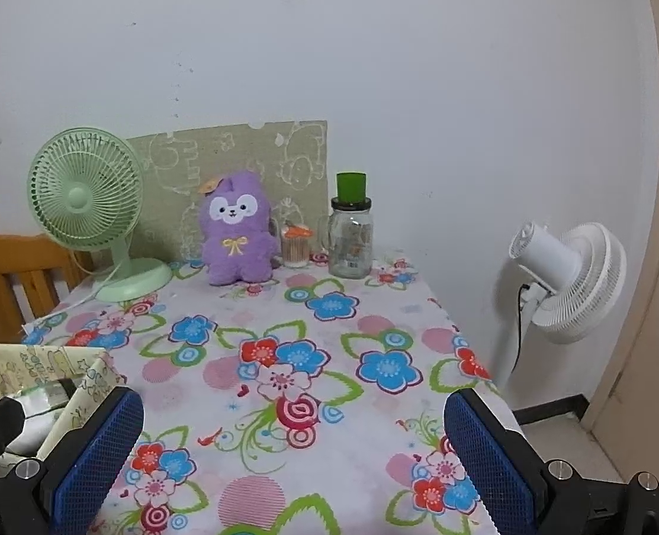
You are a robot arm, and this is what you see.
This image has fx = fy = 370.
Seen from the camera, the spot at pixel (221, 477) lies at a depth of 28 cm.
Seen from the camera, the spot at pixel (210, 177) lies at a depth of 71 cm.
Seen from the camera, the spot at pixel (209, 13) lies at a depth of 57 cm.
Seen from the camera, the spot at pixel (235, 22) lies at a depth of 59 cm.
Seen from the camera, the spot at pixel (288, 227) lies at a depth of 71 cm.
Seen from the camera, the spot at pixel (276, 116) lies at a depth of 68 cm.
